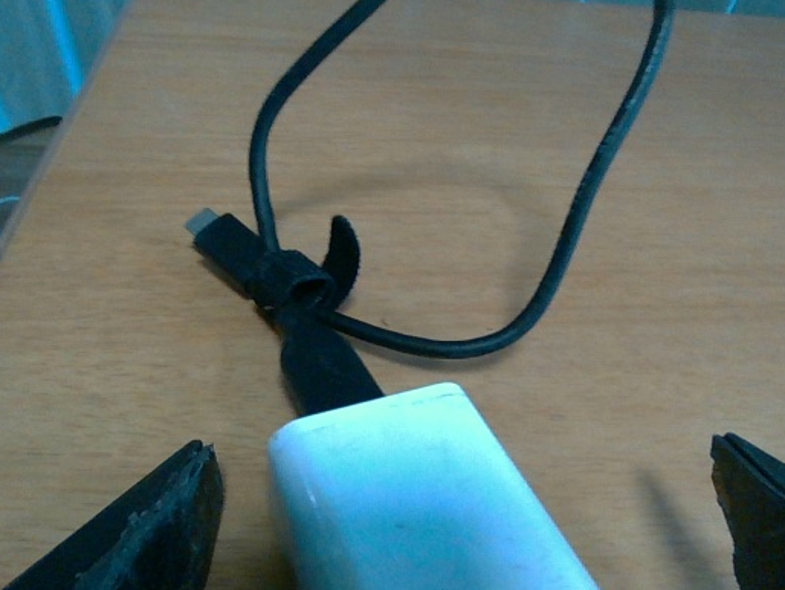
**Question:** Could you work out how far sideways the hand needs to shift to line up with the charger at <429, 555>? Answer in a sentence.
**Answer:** For the fingers to line up with the charger at <429, 555>, the hand should shift 5 mm left.

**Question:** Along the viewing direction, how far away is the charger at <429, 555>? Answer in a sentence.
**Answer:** The charger at <429, 555> appears at a camera distance of 85 mm.

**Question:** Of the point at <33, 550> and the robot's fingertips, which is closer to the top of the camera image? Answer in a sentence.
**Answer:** The robot's fingertips are closer to the top edge than the point at <33, 550>.

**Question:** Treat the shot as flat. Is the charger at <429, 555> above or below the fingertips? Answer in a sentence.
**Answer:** The charger at <429, 555> appears below the fingertips in the shot.

